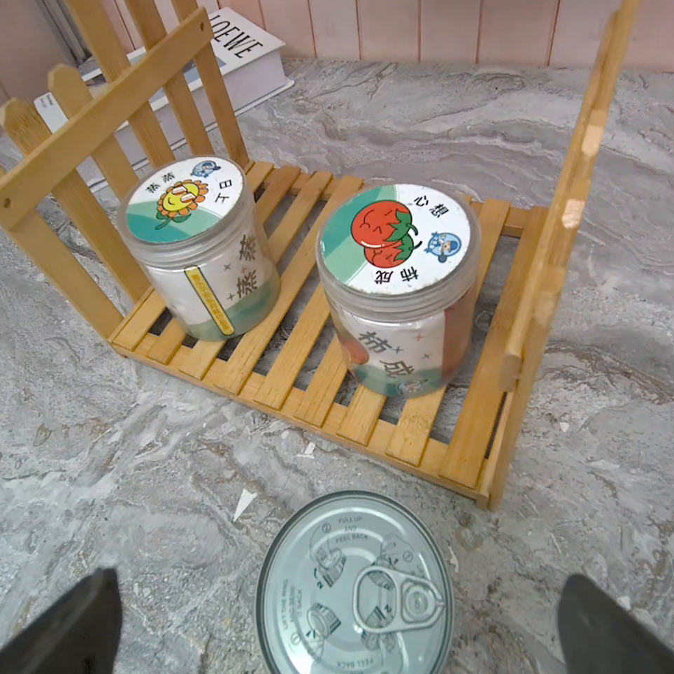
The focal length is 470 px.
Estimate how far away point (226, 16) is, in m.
0.62
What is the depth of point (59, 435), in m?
0.34
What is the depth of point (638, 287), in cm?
32.4
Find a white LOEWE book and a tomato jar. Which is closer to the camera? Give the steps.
White LOEWE book: pixel (245, 49), depth ≈ 54.2 cm
Tomato jar: pixel (398, 245), depth ≈ 23.7 cm
Depths: 23.7 < 54.2
Closer to the camera: tomato jar
